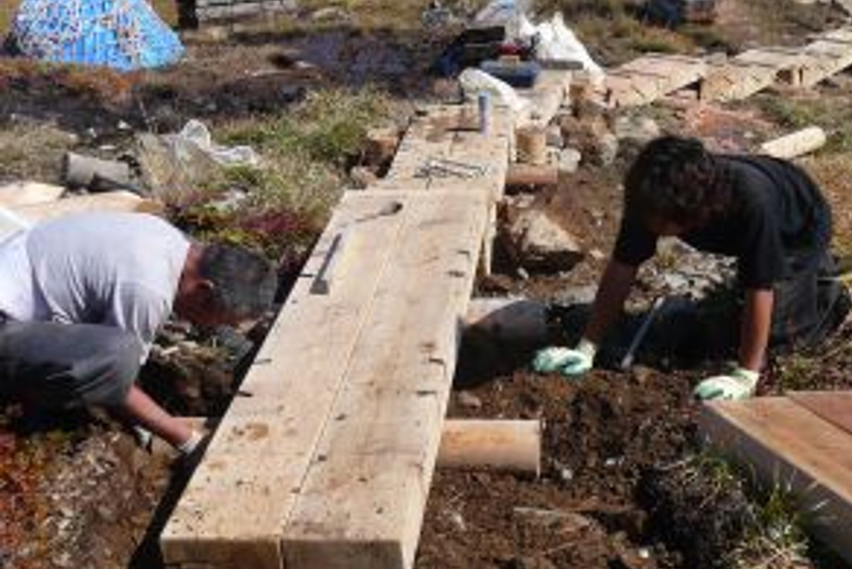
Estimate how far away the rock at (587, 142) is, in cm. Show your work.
Edge pixels: (564, 142), (618, 142)
Actual span ≈ 34.5 cm
Span in the image = 618 - 564 = 54 px
Focal length ≈ 1160 px
Distance = focal length * actual span / span in the image = 1160 * 34.5 / 54 = 741.1 cm
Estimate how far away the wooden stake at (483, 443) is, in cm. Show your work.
Edge pixels: (440, 440), (542, 448)
Actual span ≈ 32.4 cm
Span in the image = sqrt((542 - 440)^2 + (448 - 440)^2) = 102 px
Distance = focal length * actual span / span in the image = 1160 * 32.4 / 102 = 368.5 cm
